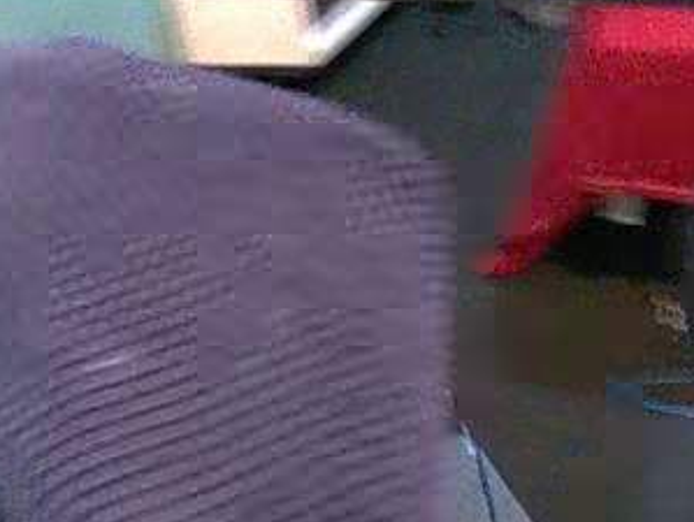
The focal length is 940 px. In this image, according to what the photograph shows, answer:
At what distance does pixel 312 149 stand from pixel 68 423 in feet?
0.08

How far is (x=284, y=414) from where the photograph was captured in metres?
0.06

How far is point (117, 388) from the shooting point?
0.209 feet

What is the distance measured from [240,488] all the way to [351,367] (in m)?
0.01

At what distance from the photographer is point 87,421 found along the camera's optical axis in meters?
0.06

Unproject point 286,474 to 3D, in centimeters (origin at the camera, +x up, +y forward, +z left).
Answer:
(-1.4, 6.3, 0.4)

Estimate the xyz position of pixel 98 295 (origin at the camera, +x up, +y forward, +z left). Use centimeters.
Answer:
(-0.2, 6.6, 1.8)

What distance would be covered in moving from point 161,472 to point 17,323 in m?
0.02

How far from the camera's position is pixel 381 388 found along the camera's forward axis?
66mm

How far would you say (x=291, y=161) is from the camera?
0.07 metres

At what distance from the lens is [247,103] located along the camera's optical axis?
0.222 ft

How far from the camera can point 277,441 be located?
0.207ft

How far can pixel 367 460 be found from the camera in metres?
0.07

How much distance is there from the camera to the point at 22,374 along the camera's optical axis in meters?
0.07

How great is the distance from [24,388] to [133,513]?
1.2 cm

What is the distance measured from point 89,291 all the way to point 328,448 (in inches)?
0.80

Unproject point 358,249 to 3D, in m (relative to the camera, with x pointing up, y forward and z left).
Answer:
(0.001, 0.066, -0.001)
